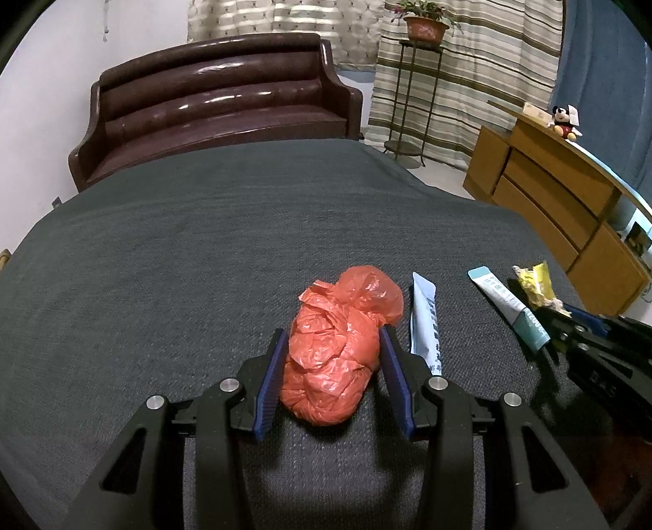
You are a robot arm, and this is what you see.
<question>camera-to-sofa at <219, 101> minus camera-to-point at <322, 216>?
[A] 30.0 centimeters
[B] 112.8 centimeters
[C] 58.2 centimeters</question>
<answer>B</answer>
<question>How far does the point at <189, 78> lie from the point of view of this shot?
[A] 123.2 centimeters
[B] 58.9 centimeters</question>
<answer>A</answer>
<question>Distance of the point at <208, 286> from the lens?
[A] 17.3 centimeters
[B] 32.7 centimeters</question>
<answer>A</answer>
